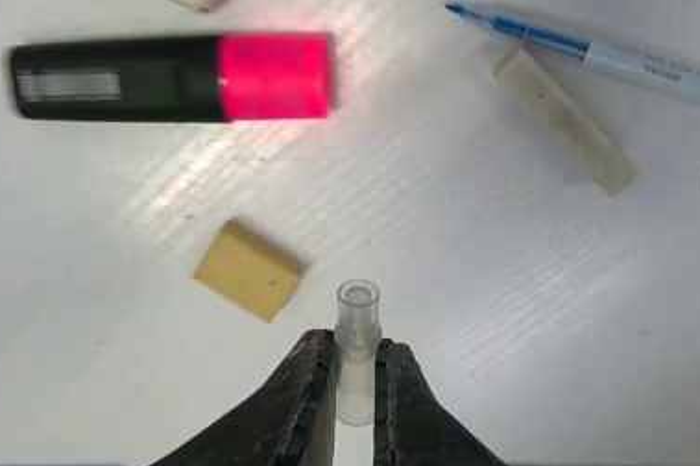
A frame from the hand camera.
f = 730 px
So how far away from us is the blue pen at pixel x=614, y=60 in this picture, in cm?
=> roughly 22.5 centimetres
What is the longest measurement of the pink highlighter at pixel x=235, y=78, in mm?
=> roughly 104 millimetres
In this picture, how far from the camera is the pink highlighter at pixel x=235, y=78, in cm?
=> roughly 22.4 centimetres
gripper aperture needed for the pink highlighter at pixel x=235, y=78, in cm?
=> roughly 2.6 centimetres
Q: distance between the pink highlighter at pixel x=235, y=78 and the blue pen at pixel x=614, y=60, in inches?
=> roughly 4.6 inches
